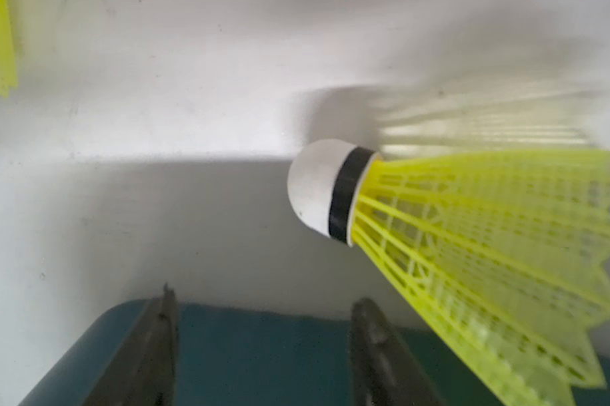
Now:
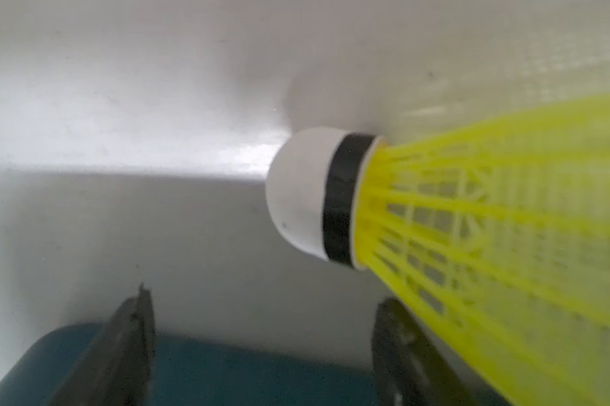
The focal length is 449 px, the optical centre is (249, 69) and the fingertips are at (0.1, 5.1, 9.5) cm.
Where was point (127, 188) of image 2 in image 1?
[190, 181]
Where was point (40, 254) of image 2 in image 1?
[110, 242]
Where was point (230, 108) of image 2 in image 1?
[278, 115]
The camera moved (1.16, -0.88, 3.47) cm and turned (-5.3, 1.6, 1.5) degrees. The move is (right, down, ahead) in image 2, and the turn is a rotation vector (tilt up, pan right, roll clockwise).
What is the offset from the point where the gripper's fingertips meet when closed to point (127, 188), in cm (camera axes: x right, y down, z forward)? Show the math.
Same point in image 1: (190, 181)
Lens distortion: small
Without the rotation = (190, 181) rotated by (5.3, -1.6, -1.5) degrees = (181, 140)
Shift in x = 181 - 127 = 54 px
Pixels from centre = 181 - 249 = -68 px
Depth = (focal length * move right - pixels from centre * move ahead) / shift = (449 * 1.16 - (-68) * 3.47) / 54 = (520.84 - (-235.96)) / 54 = 756.8 / 54 = 14.0 cm
Right of the camera ~ -3.8 cm
Down from the camera ~ 3.5 cm
Offset = (right, down, depth) - fingertips = (-3.8, 3.5, 14.0) - (0.1, 5.1, 9.5) = (-3.9, -1.6, 4.5) cm
Would closing now pinch that exact spot? no
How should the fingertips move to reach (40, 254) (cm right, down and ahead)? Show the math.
Same point in image 1: (110, 242)
Lens distortion: small
Without the rotation = (110, 242) rotated by (5.3, -1.6, -1.5) degrees = (105, 201)
Shift in x = 105 - 40 = 65 px
Pixels from centre = 105 - 249 = -144 px
Depth = (focal length * move right - pixels from centre * move ahead) / shift = (449 * 1.16 - (-144) * 3.47) / 65 = (520.84 - (-499.68)) / 65 = 1020.52 / 65 = 15.7 cm
Right of the camera ~ -7.3 cm
Down from the camera ~ 6.1 cm
Offset = (right, down, depth) - fingertips = (-7.3, 6.1, 15.7) - (0.1, 5.1, 9.5) = (-7.4, 1.0, 6.2) cm
Would closing now pinch that exact spot? no
